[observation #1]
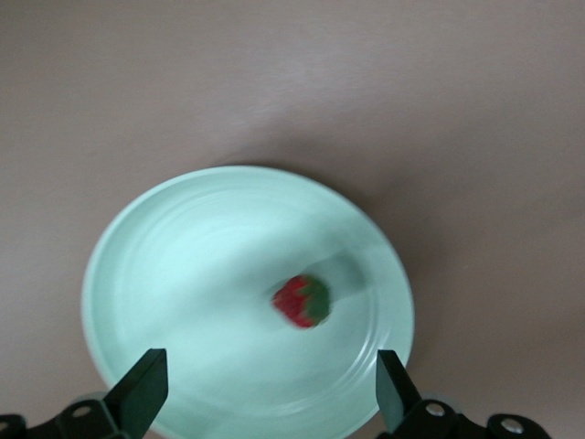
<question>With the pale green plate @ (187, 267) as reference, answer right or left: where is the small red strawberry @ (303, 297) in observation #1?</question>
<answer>Right.</answer>
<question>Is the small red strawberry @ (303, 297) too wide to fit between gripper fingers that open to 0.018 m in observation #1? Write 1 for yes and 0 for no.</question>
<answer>1</answer>
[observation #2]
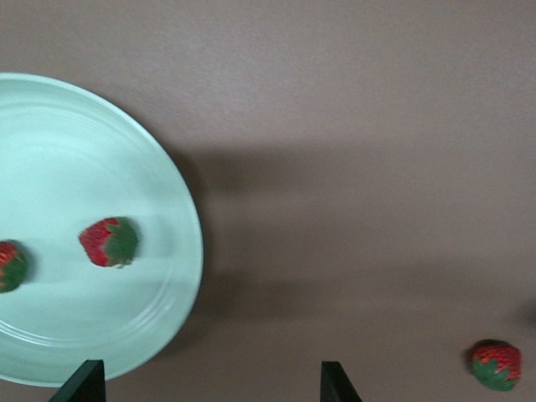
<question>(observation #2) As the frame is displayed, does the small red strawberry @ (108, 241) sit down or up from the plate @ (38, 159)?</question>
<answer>Down.</answer>
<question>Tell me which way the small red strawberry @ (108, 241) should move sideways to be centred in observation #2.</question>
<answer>Right.</answer>
